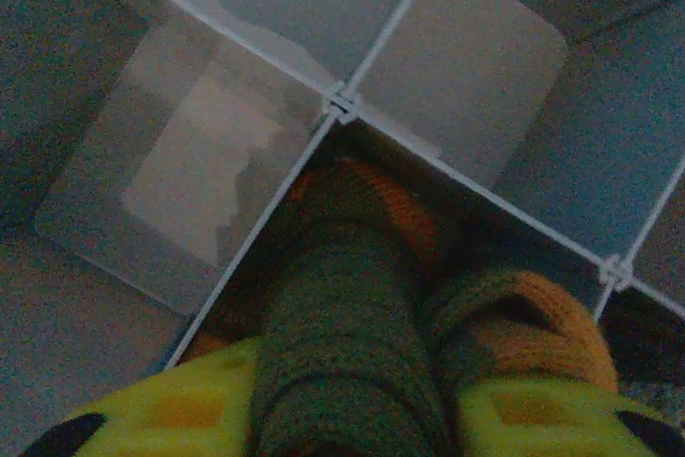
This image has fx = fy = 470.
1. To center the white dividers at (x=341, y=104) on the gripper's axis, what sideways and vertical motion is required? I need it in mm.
The sideways and vertical offset from the gripper's axis to the white dividers at (x=341, y=104) is 3 mm to the left and 47 mm up.
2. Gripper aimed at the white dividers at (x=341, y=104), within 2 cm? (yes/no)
no
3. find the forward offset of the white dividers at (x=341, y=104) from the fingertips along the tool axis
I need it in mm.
The fingertips would come level with the white dividers at (x=341, y=104) after a forward move of 16 mm.
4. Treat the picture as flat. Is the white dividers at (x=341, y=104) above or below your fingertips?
The white dividers at (x=341, y=104) appears above the fingertips in the picture.
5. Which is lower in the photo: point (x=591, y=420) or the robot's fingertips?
Point (x=591, y=420) is lower in the photo.
